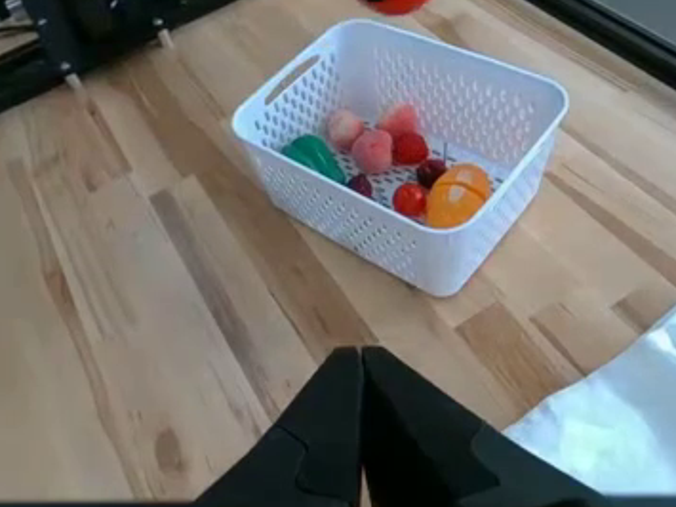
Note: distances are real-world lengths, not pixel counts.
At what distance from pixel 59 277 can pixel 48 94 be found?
0.257 meters

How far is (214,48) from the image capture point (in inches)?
25.32

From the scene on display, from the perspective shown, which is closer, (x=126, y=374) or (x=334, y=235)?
(x=126, y=374)

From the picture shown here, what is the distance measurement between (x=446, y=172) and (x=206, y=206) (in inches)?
7.70

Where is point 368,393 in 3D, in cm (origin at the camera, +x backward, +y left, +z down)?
(-8.8, -0.4, 2.0)

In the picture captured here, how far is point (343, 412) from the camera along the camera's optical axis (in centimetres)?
7.7

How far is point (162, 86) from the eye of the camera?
2.028 feet

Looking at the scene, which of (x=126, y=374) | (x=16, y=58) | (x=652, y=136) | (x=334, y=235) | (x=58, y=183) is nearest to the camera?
(x=126, y=374)

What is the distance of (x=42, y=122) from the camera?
2.010 ft

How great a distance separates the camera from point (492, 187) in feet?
1.514

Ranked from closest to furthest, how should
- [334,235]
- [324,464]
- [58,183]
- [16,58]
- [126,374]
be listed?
[324,464]
[126,374]
[334,235]
[58,183]
[16,58]

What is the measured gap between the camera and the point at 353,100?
52.5 centimetres

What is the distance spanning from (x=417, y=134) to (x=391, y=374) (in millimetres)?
421

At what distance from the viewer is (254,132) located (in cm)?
45.6

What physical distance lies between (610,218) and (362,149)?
18.4 cm

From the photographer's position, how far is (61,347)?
444 mm

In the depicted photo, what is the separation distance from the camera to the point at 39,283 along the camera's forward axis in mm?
485

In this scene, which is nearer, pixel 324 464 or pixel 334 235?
pixel 324 464

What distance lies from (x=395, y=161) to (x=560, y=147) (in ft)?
0.424

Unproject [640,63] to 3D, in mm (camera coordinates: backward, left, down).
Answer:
(-532, -253, -159)

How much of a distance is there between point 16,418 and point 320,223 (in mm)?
254

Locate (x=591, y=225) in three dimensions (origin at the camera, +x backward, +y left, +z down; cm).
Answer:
(-44.6, -17.8, -1.9)

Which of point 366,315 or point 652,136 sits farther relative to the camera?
point 652,136
